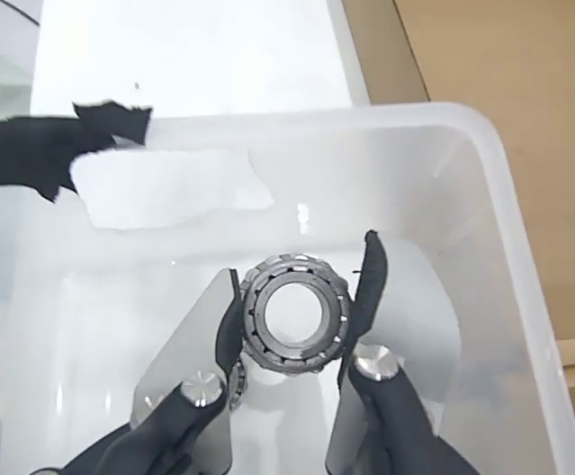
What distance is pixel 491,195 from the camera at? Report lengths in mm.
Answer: 135 millimetres
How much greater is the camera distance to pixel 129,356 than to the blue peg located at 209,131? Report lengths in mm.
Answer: I can't answer that: there isn't a blue peg in the photo.
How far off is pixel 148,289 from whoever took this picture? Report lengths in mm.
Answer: 217 millimetres
